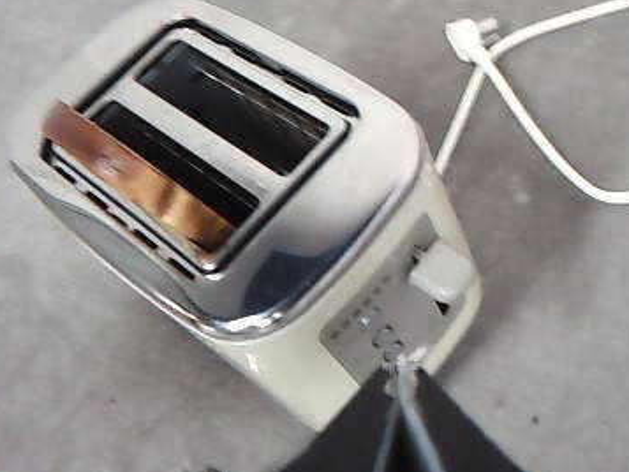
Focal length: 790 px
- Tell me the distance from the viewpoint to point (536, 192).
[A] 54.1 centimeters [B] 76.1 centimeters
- A
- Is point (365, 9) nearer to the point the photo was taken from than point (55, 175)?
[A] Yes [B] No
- B
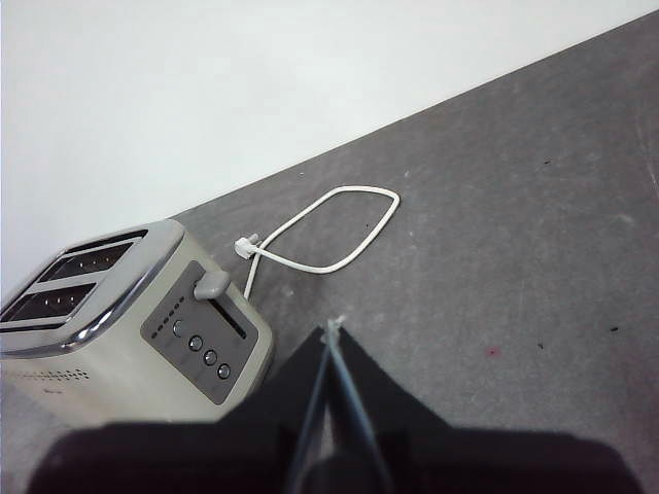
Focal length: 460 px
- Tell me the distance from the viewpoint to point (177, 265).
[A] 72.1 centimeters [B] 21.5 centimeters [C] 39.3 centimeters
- C
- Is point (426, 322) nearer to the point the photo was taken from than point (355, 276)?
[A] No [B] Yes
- B
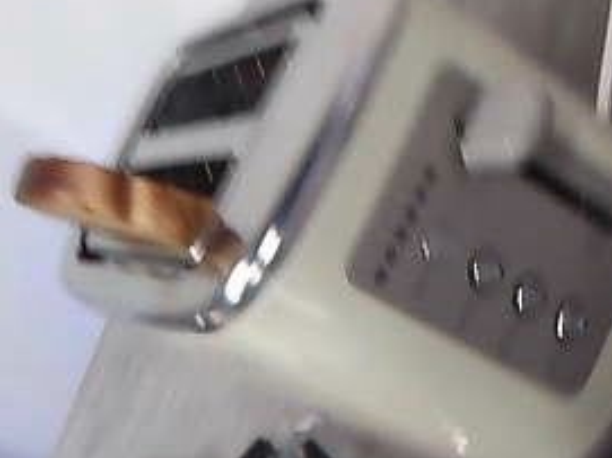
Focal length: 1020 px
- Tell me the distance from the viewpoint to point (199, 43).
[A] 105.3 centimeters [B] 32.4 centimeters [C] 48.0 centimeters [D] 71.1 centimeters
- C
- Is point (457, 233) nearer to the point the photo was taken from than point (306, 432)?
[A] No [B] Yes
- B
